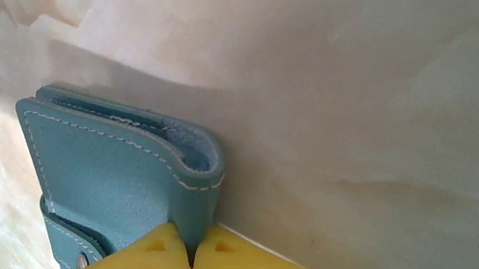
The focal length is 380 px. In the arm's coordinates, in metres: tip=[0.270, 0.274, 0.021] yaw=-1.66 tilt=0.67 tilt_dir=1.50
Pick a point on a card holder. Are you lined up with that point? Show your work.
Card holder: at (109, 168)
Where the gripper would land, going straight down: (221, 220)
Offset right in the image ≈ -0.024 m
Offset up in the image ≈ 0.016 m
Image right, in the arm's axes = (cos(yaw), sin(yaw)) = (cos(-1.66), sin(-1.66)) = (-0.089, -0.996)
Image up, in the arm's axes = (-sin(yaw), cos(yaw)) = (0.996, -0.089)
Move = offset right × image right + offset up × image up = -0.024 × (-0.089, -0.996) + 0.016 × (0.996, -0.089) = (0.018, 0.022) m
Target = tip + move = (0.270, 0.274) + (0.018, 0.022) = (0.288, 0.296) m
Distance to move = √(0.018² + 0.022²) = 0.028 m
Lined up (within 0.02 m)? 0.028 ≥ 0.02, so no
